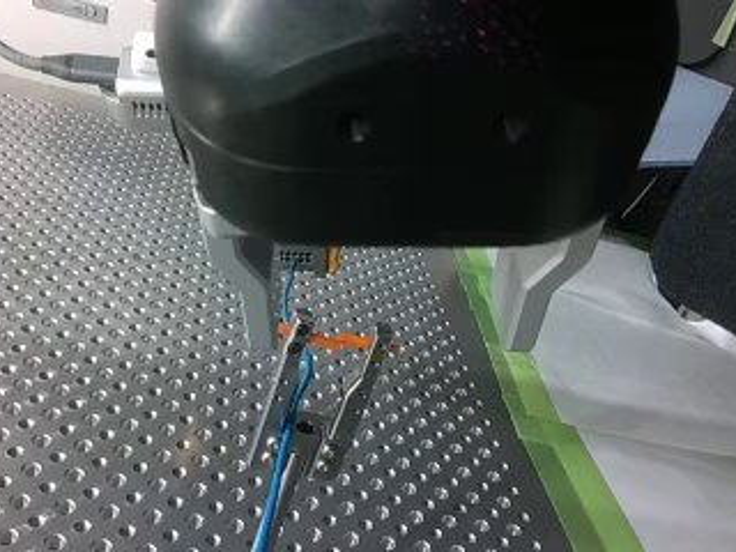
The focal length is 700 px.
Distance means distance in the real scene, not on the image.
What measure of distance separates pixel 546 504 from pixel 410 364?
5.41 inches

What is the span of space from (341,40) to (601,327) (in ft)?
2.187

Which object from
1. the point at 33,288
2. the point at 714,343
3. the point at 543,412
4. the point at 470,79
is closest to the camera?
the point at 470,79

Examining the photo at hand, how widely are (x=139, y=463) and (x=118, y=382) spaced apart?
0.064 m

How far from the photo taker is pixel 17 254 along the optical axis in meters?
0.479

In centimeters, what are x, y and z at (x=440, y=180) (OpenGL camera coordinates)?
(0.9, 1.1, -8.4)

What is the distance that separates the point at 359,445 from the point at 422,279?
0.247 m

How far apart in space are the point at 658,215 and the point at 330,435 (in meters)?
1.135

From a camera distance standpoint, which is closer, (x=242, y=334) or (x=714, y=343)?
(x=242, y=334)

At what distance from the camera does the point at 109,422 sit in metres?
0.372

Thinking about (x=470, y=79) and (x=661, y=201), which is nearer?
(x=470, y=79)

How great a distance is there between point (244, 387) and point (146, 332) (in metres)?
0.077

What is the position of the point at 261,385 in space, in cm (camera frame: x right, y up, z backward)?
(-6.8, -6.9, -44.0)

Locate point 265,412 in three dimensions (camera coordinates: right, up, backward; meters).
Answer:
(-0.033, -0.044, -0.221)

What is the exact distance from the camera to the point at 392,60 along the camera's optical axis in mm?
72

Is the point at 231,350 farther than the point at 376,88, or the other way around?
the point at 231,350

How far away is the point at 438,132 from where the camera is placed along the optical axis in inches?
3.11

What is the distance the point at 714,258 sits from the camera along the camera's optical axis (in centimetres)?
81.8

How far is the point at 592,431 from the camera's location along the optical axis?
513 millimetres

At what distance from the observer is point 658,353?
0.689 metres

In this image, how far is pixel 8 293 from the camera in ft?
1.443

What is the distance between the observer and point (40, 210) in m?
0.540

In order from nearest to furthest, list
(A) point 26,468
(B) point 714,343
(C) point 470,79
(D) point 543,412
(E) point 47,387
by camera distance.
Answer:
(C) point 470,79
(A) point 26,468
(E) point 47,387
(D) point 543,412
(B) point 714,343
